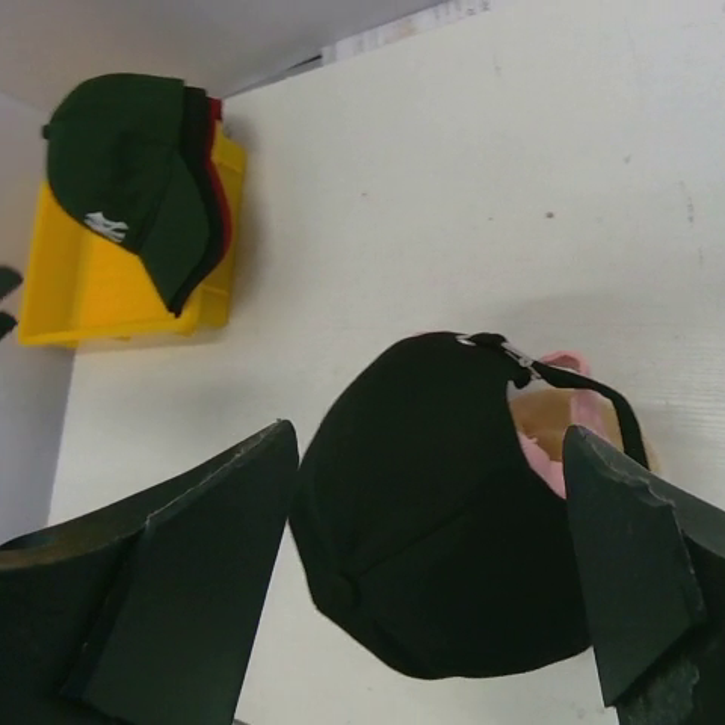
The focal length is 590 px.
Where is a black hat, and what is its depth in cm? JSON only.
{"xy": [431, 535], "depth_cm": 23.4}
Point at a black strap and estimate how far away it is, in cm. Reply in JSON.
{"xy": [555, 376], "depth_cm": 28.4}
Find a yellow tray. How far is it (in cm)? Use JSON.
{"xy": [88, 290], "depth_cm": 84.2}
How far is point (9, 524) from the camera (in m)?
0.813
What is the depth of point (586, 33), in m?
0.505
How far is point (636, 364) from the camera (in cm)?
44.0
